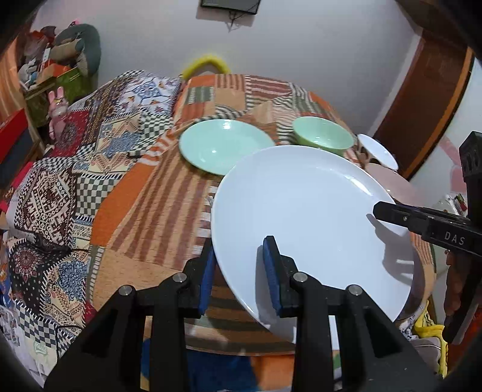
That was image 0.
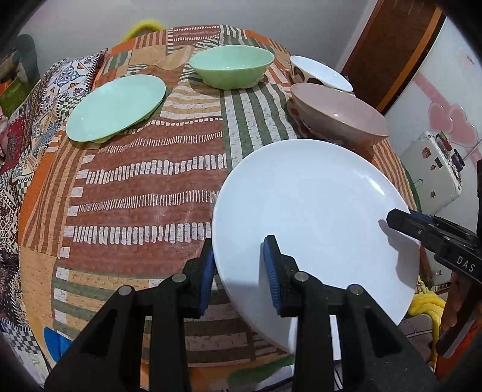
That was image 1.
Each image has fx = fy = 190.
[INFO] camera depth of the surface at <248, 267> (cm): 11
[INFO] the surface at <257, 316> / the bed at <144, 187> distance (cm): 15
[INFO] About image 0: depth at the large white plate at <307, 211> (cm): 15
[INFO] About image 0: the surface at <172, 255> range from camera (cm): 20
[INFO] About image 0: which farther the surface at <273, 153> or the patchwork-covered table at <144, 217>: patchwork-covered table at <144, 217>
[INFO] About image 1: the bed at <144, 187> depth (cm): 17
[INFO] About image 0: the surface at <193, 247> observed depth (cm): 21
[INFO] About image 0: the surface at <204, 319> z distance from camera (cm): 15
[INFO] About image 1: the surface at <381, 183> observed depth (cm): 16
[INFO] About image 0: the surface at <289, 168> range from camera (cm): 17
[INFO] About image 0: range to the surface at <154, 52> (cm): 93
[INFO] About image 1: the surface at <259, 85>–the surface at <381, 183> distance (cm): 24
